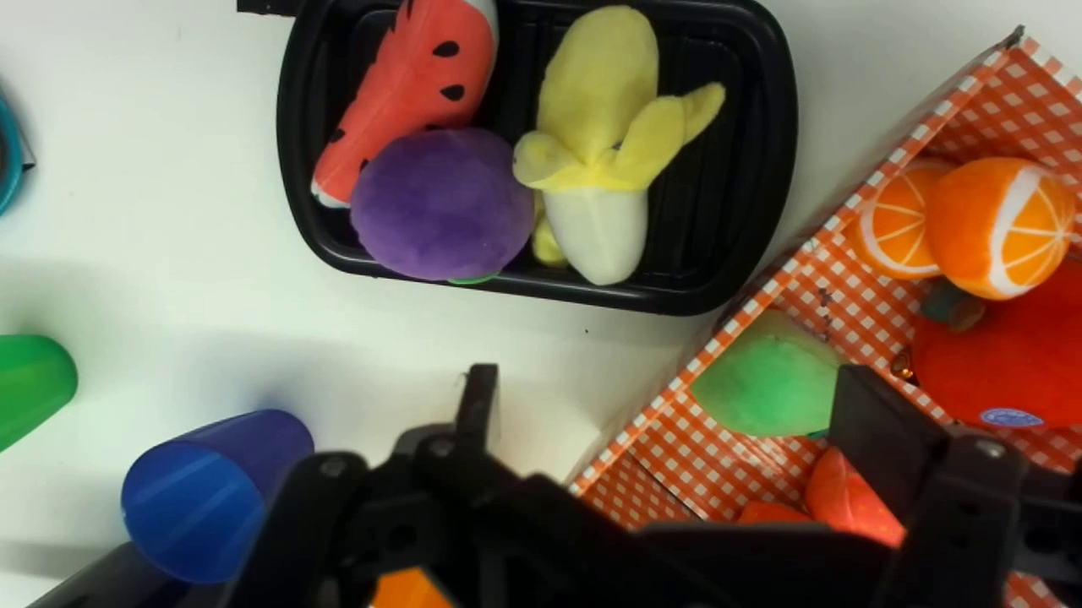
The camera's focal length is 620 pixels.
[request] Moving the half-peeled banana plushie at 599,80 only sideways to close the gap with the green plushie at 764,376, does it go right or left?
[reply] right
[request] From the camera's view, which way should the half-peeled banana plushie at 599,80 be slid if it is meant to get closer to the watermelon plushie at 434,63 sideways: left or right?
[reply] left
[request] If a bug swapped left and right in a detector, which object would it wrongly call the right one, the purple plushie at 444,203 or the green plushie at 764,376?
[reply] the purple plushie
